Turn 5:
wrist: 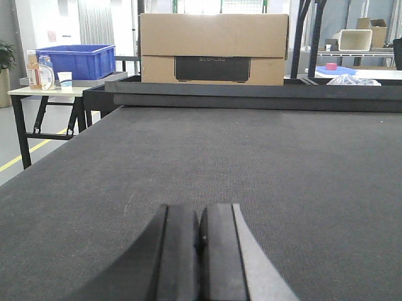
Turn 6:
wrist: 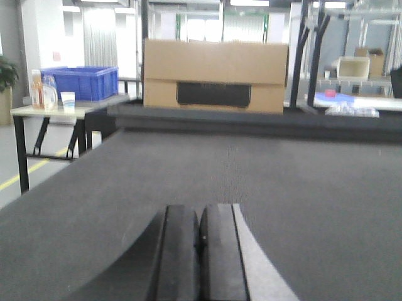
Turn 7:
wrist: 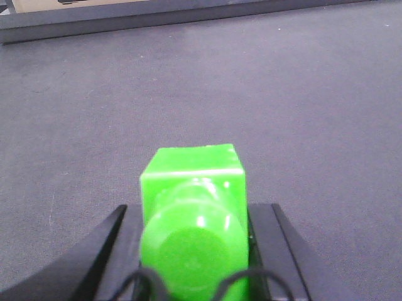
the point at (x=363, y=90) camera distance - 67.3 cm
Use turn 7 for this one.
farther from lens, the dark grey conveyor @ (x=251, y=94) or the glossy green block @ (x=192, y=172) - the dark grey conveyor
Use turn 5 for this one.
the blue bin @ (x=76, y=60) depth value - 160.4 cm
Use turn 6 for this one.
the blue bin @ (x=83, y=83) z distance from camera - 162.3 cm
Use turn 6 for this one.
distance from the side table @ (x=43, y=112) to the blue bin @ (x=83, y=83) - 24.8 cm
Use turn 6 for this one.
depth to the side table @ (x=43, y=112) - 150.7 cm
